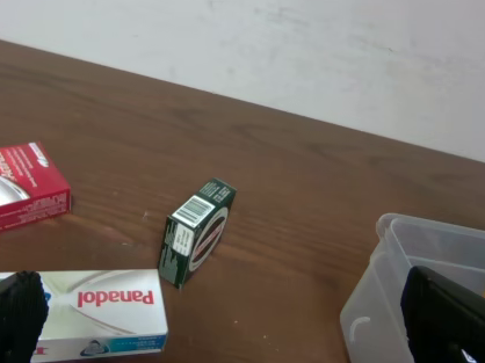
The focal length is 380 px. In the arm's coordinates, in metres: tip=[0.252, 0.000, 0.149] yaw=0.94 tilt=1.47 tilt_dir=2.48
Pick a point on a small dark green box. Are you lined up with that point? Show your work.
Small dark green box: at (195, 224)
Where the gripper would land, going straight down: below the image
Offset right in the image ≈ 0.013 m
Offset up in the image ≈ 0.131 m
Image right, in the arm's axes = (cos(yaw), sin(yaw)) = (cos(0.94), sin(0.94)) = (0.590, 0.808)
Image up, in the arm's axes = (-sin(yaw), cos(yaw)) = (-0.808, 0.590)
Move = offset right · image right + offset up · image up = 0.013 · (0.590, 0.808) + 0.131 · (-0.808, 0.590) = (-0.098, 0.088) m
Target = tip + move = (0.252, 0.000) + (-0.098, 0.088) = (0.154, 0.088) m
Distance to move = √((-0.098)² + 0.088²) = 0.132 m
Lined up (within 0.02 m)? 0.132 ≥ 0.02, so no
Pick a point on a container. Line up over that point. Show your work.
Container: at (469, 253)
Where the gripper would land, going straight down: below the image
Offset right in the image ≈ 0.214 m
Offset up in the image ≈ 0.132 m
Image right, in the arm's axes = (cos(yaw), sin(yaw)) = (cos(0.94), sin(0.94)) = (0.590, 0.808)
Image up, in the arm's axes = (-sin(yaw), cos(yaw)) = (-0.808, 0.590)
Move = offset right · image right + offset up · image up = 0.214 · (0.590, 0.808) + 0.132 · (-0.808, 0.590) = (0.020, 0.251) m
Target = tip + move = (0.252, 0.000) + (0.020, 0.251) = (0.272, 0.251) m
Distance to move = √(0.020² + 0.251²) = 0.252 m
Lined up before moving (within 0.02 m)? 0.252 ≥ 0.02, so no
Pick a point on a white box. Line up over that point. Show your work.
White box: at (105, 321)
Where the gripper would land, going straight down: below the image
Offset right in the image ≈ -0.030 m
Offset up in the image ≈ 0.073 m
Image right, in the arm's axes = (cos(yaw), sin(yaw)) = (cos(0.94), sin(0.94)) = (0.590, 0.808)
Image up, in the arm's axes = (-sin(yaw), cos(yaw)) = (-0.808, 0.590)
Move = offset right · image right + offset up · image up = -0.030 · (0.590, 0.808) + 0.073 · (-0.808, 0.590) = (-0.077, 0.019) m
Target = tip + move = (0.252, 0.000) + (-0.077, 0.019) = (0.175, 0.019) m
Distance to move = √((-0.077)² + 0.019²) = 0.079 m
Lined up before moving (within 0.02 m)? 0.079 ≥ 0.02, so no
